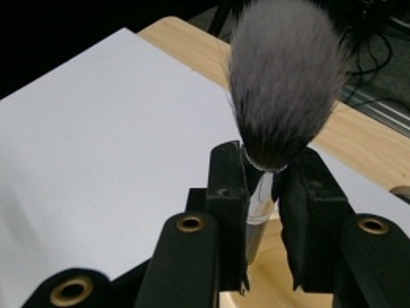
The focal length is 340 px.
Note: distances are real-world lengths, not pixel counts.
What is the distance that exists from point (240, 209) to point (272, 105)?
0.024 meters

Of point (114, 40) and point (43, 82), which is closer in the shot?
point (43, 82)

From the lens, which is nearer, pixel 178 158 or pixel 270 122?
pixel 270 122

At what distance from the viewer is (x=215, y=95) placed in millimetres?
486

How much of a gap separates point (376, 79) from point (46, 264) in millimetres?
1402

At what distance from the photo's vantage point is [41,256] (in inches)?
15.31

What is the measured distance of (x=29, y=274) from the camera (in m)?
0.379

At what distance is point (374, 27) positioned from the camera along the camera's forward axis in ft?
4.894

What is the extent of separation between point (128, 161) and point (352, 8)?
135.2 cm

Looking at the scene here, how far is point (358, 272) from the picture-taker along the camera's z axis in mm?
60

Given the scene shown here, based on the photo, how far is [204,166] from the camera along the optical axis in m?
0.416

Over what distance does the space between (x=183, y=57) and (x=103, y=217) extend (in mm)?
313

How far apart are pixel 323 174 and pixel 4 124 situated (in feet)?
1.849

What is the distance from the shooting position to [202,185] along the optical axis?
0.401m

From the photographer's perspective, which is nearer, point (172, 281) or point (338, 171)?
point (172, 281)

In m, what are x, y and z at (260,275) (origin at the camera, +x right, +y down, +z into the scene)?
(0.052, 0.111, 0.314)

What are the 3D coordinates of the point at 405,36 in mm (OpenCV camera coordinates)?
(922, -535, 1493)

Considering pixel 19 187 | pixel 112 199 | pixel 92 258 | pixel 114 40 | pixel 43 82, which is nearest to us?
pixel 92 258

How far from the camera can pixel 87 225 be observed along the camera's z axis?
401 millimetres

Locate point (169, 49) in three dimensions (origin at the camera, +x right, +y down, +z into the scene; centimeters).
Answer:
(-6.3, -18.6, 61.2)

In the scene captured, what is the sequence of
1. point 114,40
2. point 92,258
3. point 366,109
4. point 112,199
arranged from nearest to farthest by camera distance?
1. point 92,258
2. point 112,199
3. point 114,40
4. point 366,109

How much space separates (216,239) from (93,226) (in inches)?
14.23

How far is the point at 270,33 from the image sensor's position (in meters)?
0.066
